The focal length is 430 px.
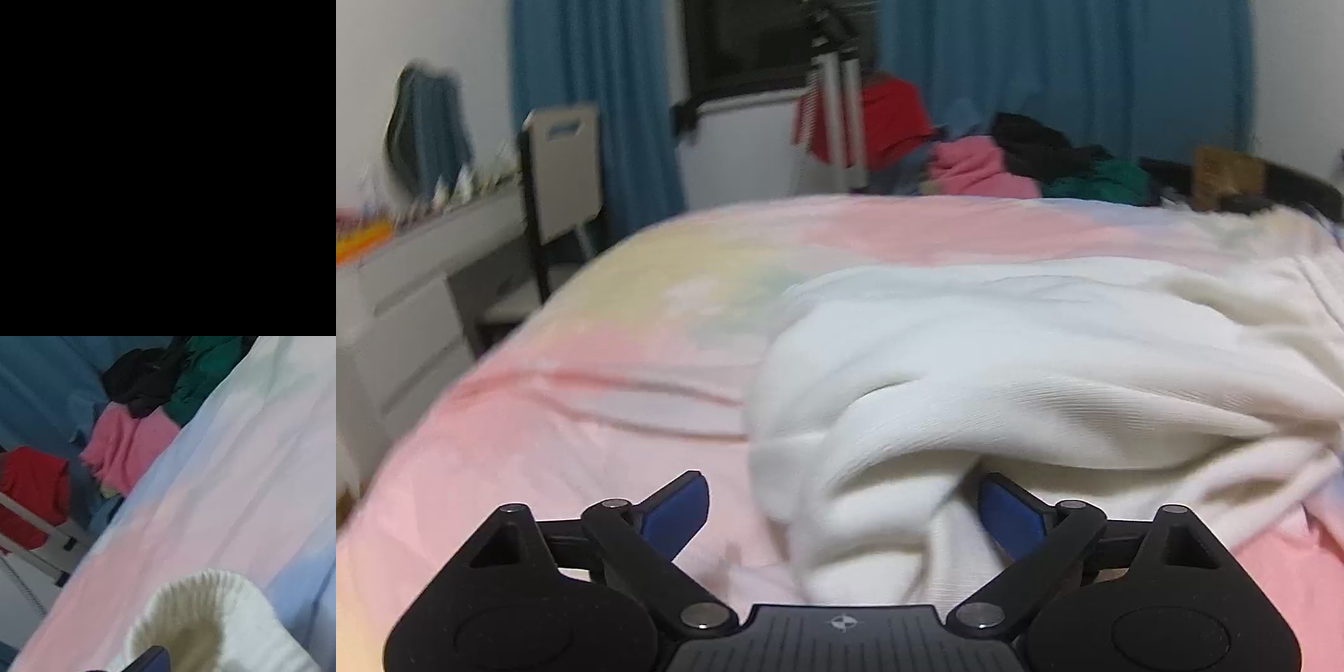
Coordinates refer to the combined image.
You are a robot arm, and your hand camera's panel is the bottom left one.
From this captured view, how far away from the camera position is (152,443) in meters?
1.251

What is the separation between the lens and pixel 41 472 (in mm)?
1389

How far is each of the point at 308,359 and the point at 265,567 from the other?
287 millimetres

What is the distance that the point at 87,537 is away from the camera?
145.8 centimetres

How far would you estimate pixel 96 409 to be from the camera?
5.401ft

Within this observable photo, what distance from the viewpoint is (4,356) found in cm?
153.6

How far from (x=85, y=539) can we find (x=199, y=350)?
70.7cm

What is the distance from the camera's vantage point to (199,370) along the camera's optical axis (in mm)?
1172

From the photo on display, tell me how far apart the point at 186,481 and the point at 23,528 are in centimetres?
99.0

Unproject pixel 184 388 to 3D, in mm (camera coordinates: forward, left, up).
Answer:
(1220, -36, 332)

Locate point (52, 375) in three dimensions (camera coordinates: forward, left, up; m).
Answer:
(1.593, 0.463, 0.496)

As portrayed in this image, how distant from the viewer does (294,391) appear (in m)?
0.464

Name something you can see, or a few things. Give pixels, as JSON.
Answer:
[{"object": "ribbed cuff", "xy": [228, 649]}]

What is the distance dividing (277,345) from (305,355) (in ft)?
0.292

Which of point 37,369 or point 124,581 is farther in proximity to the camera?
point 37,369

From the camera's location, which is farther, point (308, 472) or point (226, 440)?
point (226, 440)

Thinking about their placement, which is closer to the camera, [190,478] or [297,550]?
[297,550]

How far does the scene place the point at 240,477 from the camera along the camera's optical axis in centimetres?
44.0
